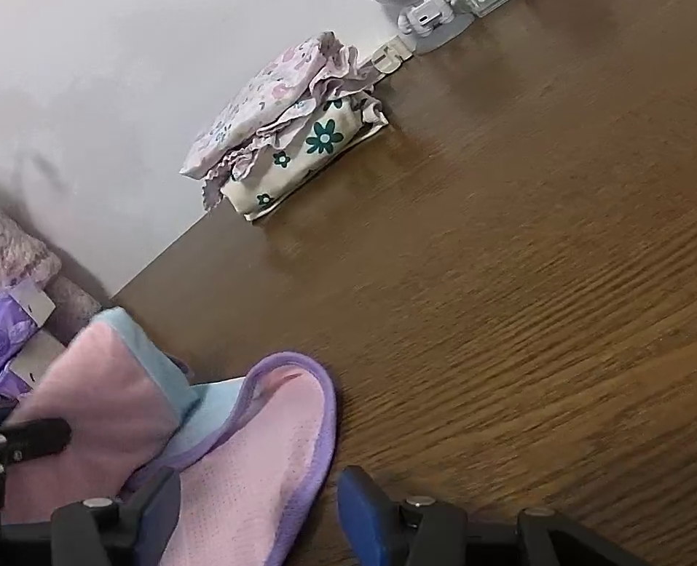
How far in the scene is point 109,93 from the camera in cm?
66.5

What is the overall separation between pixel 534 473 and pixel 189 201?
694 millimetres

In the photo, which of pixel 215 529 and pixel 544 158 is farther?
pixel 544 158

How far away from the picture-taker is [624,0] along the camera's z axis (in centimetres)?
32.6

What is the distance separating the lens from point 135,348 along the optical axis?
0.259m

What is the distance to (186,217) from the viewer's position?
76.3 centimetres

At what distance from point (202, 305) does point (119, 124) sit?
1.287 ft

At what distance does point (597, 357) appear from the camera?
0.153m

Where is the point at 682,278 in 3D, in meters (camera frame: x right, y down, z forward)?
(0.106, -0.004, 0.149)

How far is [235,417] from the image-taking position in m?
0.247

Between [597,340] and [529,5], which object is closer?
[597,340]

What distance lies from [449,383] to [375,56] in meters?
0.507

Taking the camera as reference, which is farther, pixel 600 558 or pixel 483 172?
pixel 483 172

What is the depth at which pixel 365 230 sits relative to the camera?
332 mm

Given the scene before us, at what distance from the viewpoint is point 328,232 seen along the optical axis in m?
0.375

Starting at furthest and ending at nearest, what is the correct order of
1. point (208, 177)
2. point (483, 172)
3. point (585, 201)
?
point (208, 177) > point (483, 172) > point (585, 201)

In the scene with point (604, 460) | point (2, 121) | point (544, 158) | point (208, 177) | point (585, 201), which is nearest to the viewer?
point (604, 460)

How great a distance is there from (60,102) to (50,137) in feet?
0.196

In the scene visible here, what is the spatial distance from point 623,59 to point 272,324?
26.8cm

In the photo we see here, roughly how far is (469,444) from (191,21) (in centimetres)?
64.1

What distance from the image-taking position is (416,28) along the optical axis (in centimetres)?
56.7

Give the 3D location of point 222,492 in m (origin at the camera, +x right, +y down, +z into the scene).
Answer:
(-0.052, 0.089, 0.215)

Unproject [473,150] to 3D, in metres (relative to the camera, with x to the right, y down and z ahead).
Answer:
(0.076, -0.080, 0.314)
